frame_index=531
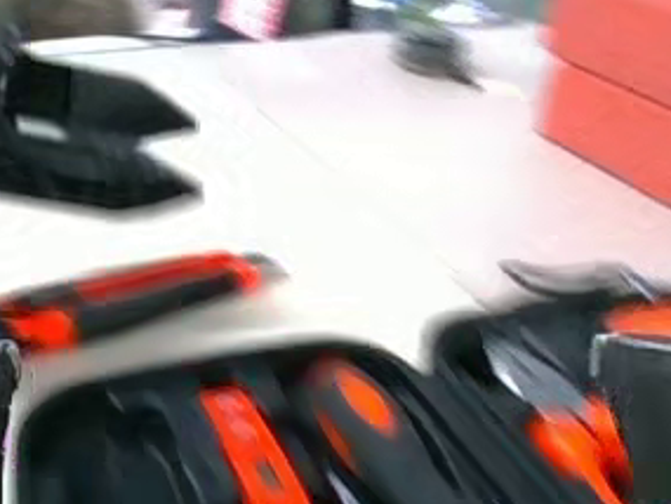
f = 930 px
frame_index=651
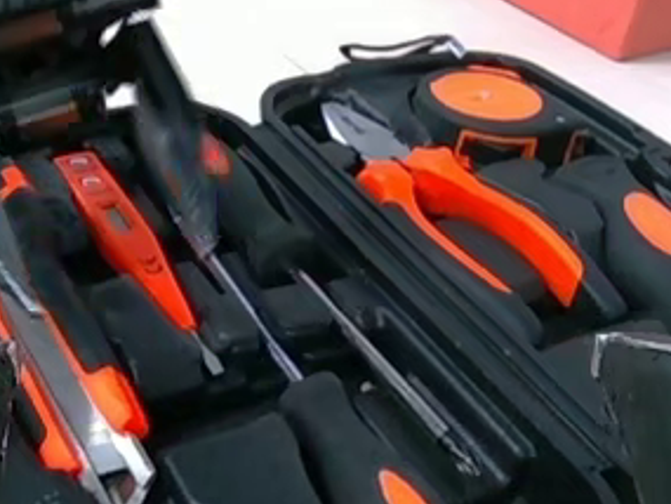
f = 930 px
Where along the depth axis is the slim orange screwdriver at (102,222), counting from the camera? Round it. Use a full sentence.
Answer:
Along the camera's viewing axis, the slim orange screwdriver at (102,222) is 28 centimetres out.
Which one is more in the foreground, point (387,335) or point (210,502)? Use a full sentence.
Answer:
In the comparison between point (387,335) and point (210,502), the closer to the camera is point (210,502).
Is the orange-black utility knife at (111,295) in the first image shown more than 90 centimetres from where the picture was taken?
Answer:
no
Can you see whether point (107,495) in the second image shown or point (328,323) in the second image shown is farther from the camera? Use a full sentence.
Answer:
Depth comparison of point (107,495) in the second image shown and point (328,323) in the second image shown: the farther is point (328,323) in the second image shown.
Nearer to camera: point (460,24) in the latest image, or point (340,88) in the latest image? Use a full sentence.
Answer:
Looking at point (460,24) in the latest image and point (340,88) in the latest image, what sits nearer the lens is point (340,88) in the latest image.
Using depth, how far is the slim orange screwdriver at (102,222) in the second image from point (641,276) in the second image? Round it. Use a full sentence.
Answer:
The vector from the slim orange screwdriver at (102,222) in the second image to point (641,276) in the second image has a length of 17 centimetres.
